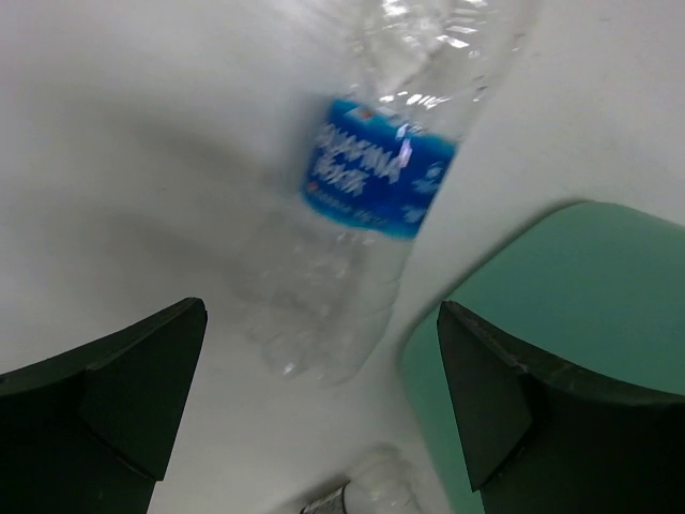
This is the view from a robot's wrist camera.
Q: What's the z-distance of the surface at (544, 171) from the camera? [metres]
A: ~0.234 m
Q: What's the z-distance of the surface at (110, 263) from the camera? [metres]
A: ~0.208 m
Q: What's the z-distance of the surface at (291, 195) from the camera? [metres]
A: ~0.210 m
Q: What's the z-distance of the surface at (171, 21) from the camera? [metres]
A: ~0.166 m
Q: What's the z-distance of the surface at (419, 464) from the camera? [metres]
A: ~0.337 m
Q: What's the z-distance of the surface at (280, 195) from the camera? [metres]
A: ~0.209 m
